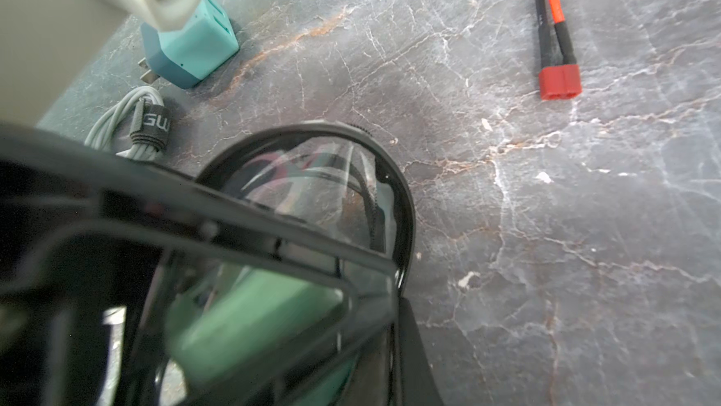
From the end effector fingertips to the teal charger located at (191,48) it is 6.9 inches.
